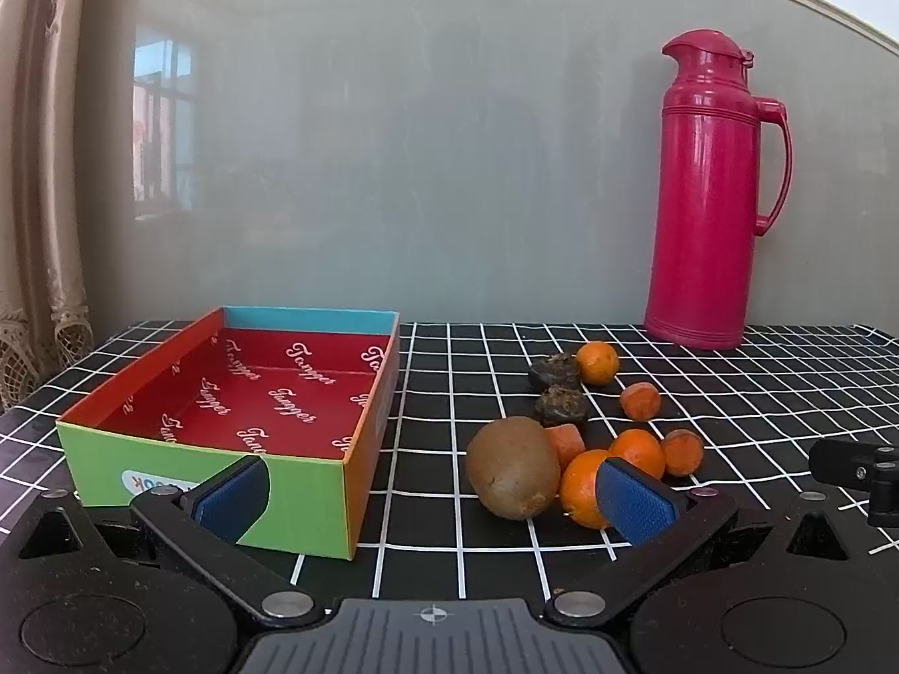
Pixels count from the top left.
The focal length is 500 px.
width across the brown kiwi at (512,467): 1.8 inches
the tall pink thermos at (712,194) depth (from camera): 18.7 inches
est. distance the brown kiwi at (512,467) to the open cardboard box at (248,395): 9.1 inches
